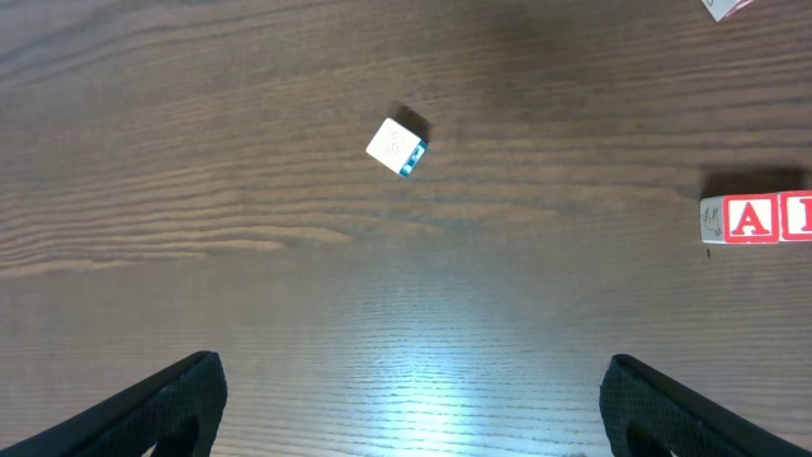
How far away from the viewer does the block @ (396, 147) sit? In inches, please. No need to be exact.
12 in
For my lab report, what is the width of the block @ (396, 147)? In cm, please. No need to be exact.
4 cm
